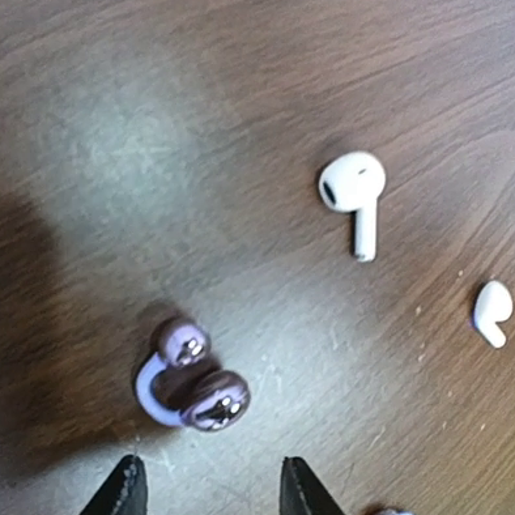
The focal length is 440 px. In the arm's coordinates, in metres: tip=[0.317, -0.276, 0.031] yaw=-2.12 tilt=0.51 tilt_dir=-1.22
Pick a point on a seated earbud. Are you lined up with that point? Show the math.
Seated earbud: at (218, 396)
Spot straight below the gripper: (185, 437)
Gap right in the image ~ 0.006 m
Gap up in the image ~ 0.015 m
Image right, in the arm's axes = (cos(yaw), sin(yaw)) = (cos(-2.12), sin(-2.12)) = (-0.522, -0.853)
Image up, in the arm's axes = (-sin(yaw), cos(yaw)) = (0.853, -0.522)
Move = gap right * image right + gap up * image up = 0.006 * (-0.522, -0.853) + 0.015 * (0.853, -0.522) = (0.010, -0.013) m
Target = tip + move = (0.317, -0.276) + (0.010, -0.013) = (0.327, -0.289) m
Distance to move = sqrt(0.010**2 + (-0.013)**2) = 0.016 m
Lined up (within 0.02 m)? 0.016 < 0.02, so yes
